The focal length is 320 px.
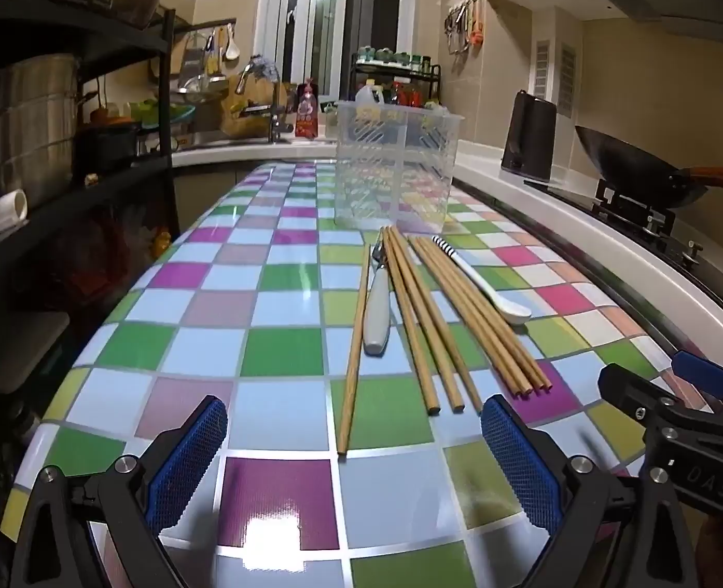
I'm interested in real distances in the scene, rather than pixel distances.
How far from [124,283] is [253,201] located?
1.685 feet

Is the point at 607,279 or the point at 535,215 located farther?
the point at 535,215

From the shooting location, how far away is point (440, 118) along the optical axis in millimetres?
326

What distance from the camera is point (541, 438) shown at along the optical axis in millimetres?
78

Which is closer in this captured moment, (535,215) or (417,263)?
(417,263)

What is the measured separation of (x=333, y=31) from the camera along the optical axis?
1.176m

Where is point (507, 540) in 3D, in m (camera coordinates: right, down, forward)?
(0.061, 0.100, 0.092)

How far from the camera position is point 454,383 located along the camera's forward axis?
6.50 inches

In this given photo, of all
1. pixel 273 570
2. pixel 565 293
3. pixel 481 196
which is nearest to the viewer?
pixel 273 570

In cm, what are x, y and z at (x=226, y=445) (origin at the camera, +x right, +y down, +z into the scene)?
(-6.2, 6.9, 12.5)

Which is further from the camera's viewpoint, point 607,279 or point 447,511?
point 607,279

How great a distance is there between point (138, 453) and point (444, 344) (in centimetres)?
18.9

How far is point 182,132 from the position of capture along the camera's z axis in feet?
3.601

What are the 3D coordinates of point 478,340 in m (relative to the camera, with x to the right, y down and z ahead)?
(0.080, 0.031, 0.205)

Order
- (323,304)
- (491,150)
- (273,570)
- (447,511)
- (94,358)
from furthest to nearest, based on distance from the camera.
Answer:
(491,150) → (323,304) → (94,358) → (447,511) → (273,570)

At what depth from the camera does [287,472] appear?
119 mm

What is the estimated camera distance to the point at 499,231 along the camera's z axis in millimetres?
409

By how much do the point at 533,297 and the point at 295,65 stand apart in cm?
157.2

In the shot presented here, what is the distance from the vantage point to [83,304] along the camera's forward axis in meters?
0.476

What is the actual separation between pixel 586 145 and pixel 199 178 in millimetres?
1043

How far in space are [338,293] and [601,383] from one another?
19.2 centimetres

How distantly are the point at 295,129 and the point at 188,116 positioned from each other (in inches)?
19.31

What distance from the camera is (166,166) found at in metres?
0.770
